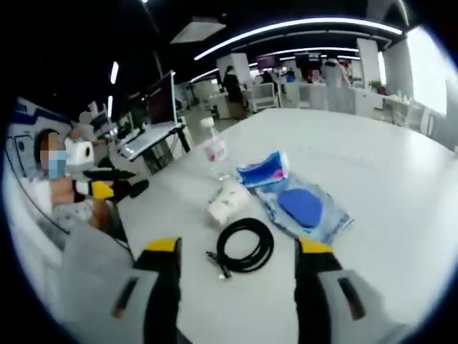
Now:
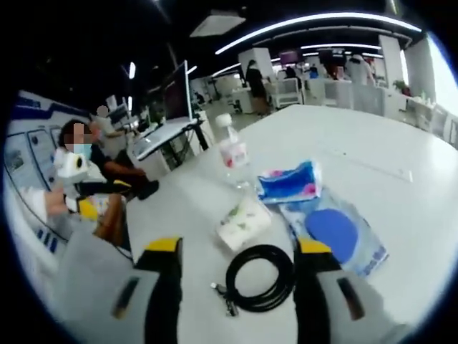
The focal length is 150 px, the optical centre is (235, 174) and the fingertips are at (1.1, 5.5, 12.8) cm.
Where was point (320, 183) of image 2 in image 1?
[287, 168]
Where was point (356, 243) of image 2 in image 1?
[321, 212]
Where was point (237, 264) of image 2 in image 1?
[225, 235]
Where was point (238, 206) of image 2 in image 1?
[222, 187]
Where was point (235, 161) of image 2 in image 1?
[217, 156]
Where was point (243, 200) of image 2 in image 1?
[225, 182]
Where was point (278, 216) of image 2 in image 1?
[254, 198]
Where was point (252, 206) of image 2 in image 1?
[234, 186]
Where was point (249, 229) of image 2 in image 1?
[232, 205]
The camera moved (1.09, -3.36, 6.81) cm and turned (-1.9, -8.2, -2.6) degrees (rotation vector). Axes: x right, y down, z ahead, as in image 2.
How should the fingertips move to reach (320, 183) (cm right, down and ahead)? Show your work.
Match in image 1: (287, 168)
Lens distortion: large, but it has little effect on this depth
Corrected for the turn = (287, 168) rotated by (1.9, 8.2, 2.6) degrees = (313, 165)
Disparity in y = 165 - 183 = -18 px
Pixels from centre = 165 - 174 = -9 px
Depth = (focal length * move down - pixels from centre * move ahead) / disparity = (150 * (-3.36) - (-9) * 6.81) / (-18) = (-504 - (-61.29)) / (-18) = -442.71 / (-18) = 24.6 cm
Right of the camera ~ 15.8 cm
Down from the camera ~ 1.7 cm
From the fingertips = (right, down, depth) - fingertips = (15.8, 1.7, 24.6) - (1.1, 5.5, 12.8) = (14.7, -3.8, 11.8) cm
Between the fingers? no
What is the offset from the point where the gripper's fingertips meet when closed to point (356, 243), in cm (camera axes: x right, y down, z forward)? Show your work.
Match in image 1: (321, 212)
Lens distortion: too large to triangulate
Depth by eye ~ 15.7 cm
Right of the camera ~ 18.6 cm
Down from the camera ~ 10.7 cm
From the fingertips = (right, down, depth) - fingertips = (18.6, 10.7, 15.7) - (1.1, 5.5, 12.8) = (17.5, 5.2, 2.9) cm
Between the fingers? no
